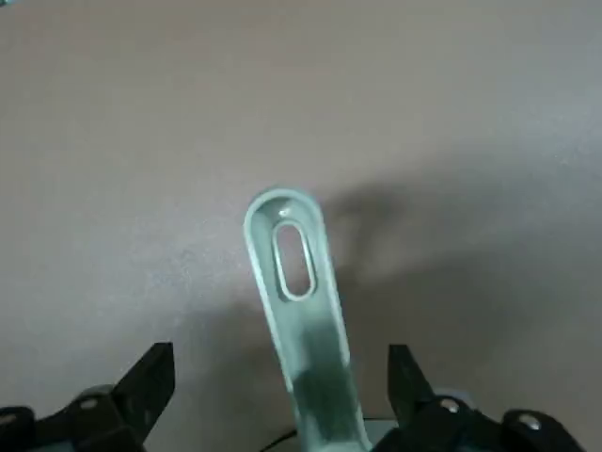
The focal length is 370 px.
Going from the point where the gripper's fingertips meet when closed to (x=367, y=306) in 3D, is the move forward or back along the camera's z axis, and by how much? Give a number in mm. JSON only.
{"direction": "forward", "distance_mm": 73}

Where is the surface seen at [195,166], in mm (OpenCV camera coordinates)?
(-70, -42, 237)

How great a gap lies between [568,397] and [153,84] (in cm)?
32.9

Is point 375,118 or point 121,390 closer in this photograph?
point 121,390

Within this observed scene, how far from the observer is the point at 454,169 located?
229 millimetres

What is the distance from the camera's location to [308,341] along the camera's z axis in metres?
0.161

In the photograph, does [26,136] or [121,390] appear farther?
[26,136]

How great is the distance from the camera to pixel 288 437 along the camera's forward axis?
0.227 m

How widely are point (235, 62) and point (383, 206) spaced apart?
134mm

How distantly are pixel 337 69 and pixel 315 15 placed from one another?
0.127 feet

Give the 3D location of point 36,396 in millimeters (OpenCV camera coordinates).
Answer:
(-174, 108, 237)

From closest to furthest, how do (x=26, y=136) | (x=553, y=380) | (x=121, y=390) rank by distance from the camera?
1. (x=121, y=390)
2. (x=553, y=380)
3. (x=26, y=136)

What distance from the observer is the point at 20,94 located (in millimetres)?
244

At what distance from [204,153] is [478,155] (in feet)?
0.572

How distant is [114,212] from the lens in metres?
0.238

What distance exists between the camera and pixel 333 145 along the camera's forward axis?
0.764 feet

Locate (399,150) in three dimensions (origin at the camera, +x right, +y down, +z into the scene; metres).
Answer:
(0.061, -0.051, 0.231)

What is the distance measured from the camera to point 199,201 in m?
0.236

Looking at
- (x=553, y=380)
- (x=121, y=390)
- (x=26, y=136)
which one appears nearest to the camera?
(x=121, y=390)

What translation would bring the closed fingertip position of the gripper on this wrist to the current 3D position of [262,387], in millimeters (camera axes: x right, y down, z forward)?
(-17, 48, 74)

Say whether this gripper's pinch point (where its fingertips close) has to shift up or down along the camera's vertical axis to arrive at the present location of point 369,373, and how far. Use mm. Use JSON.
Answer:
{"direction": "down", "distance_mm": 38}

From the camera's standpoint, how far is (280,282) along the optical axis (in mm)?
157

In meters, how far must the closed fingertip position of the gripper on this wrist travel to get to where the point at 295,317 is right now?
0.014

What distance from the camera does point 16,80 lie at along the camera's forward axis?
244 millimetres

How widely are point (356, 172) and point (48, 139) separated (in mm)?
206

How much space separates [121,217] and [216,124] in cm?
8.7
